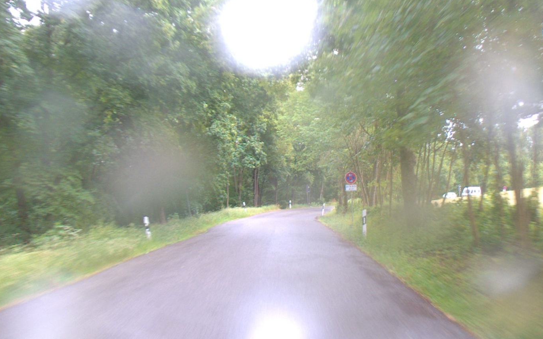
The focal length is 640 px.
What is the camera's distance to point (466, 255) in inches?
585

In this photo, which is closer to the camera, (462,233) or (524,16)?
(524,16)

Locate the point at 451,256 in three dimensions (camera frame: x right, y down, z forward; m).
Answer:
(4.39, 2.02, 15.51)

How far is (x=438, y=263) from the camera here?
45.6ft

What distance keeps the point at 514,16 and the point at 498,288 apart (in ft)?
14.3

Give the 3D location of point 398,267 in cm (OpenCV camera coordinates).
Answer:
(280, 207, 1411)

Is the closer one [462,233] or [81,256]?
[81,256]

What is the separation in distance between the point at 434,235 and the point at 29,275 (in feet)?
35.9

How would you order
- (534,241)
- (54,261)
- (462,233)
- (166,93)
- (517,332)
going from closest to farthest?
(517,332) → (54,261) → (534,241) → (462,233) → (166,93)

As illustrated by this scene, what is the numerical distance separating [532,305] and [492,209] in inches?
410

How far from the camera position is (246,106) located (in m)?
33.0

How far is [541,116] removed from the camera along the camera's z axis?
56.1ft

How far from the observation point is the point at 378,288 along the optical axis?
34.1ft

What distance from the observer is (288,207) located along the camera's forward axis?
79.0m

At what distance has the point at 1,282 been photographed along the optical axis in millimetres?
10404

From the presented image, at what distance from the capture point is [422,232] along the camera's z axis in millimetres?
19552

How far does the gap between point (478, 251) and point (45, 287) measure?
915 cm

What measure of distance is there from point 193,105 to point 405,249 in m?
14.5

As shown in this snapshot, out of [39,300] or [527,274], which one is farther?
[527,274]

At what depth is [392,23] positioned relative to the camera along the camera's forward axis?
31.8 ft

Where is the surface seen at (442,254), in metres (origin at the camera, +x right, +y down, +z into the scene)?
(4.36, 2.08, 16.30)

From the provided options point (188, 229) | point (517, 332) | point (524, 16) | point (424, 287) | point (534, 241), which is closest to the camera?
point (517, 332)

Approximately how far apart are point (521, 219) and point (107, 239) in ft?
32.3
